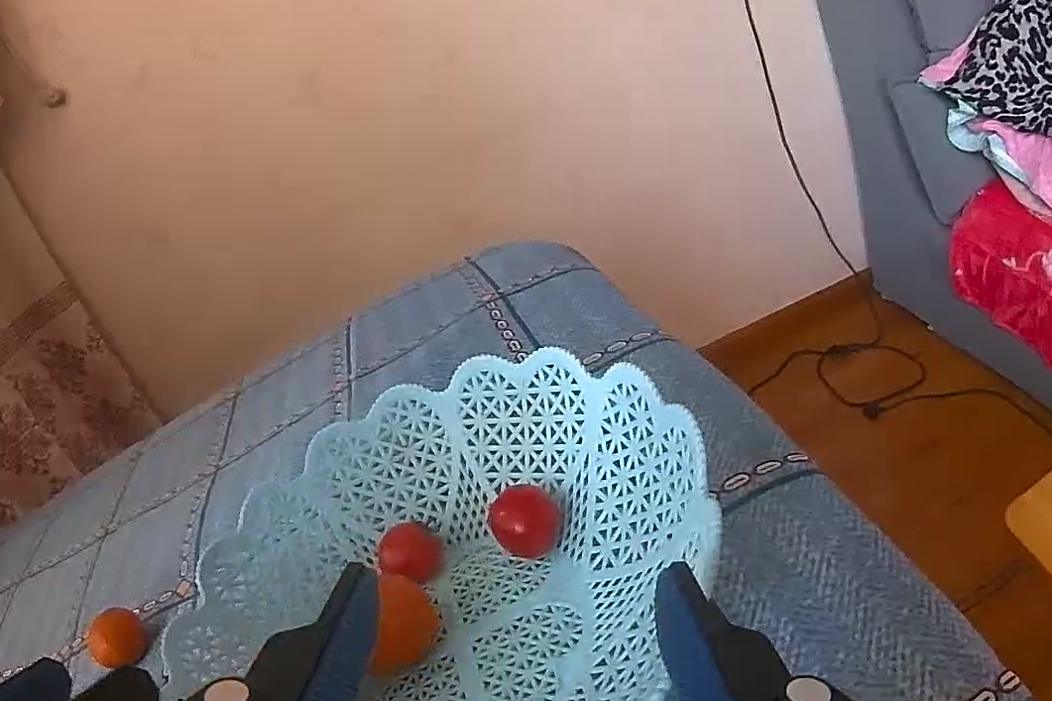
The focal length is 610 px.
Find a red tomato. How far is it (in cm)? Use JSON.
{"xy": [526, 519], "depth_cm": 22.9}
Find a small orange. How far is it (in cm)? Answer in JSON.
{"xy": [406, 622], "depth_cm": 20.4}
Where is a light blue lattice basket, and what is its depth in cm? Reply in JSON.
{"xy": [543, 680], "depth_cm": 19.5}
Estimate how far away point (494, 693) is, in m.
0.198
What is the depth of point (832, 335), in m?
1.379
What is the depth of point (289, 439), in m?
0.412
